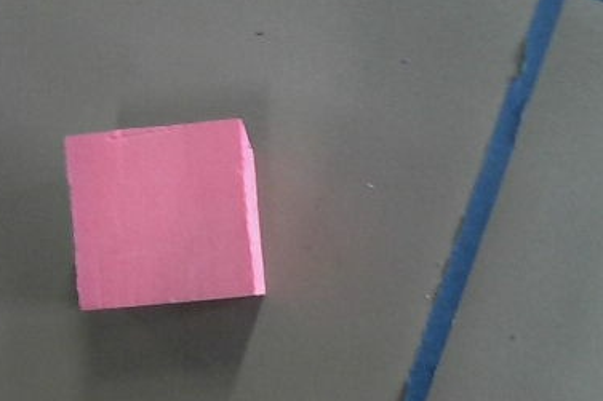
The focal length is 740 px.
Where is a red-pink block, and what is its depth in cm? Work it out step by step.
Location: (167, 232)
Edges: (157, 127), (172, 302)
Size in the image = √((172 − 157)² + (302 − 127)²) = 176 px
Real size ≈ 6.0 cm
Distance from the camera = focal length × real size / size in the image = 740 × 6.0 / 176 = 25.2 cm
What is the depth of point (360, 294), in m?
0.310
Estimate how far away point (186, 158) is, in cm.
25.2
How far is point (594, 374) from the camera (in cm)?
30.5
